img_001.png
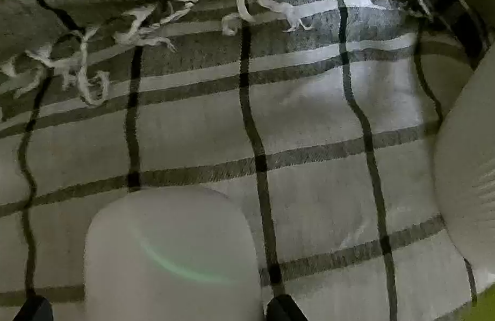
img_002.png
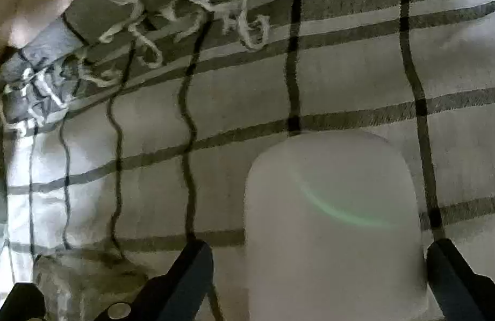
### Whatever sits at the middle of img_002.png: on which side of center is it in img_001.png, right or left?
left

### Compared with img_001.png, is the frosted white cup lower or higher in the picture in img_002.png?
higher

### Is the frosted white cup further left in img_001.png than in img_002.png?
yes

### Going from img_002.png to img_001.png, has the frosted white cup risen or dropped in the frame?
dropped

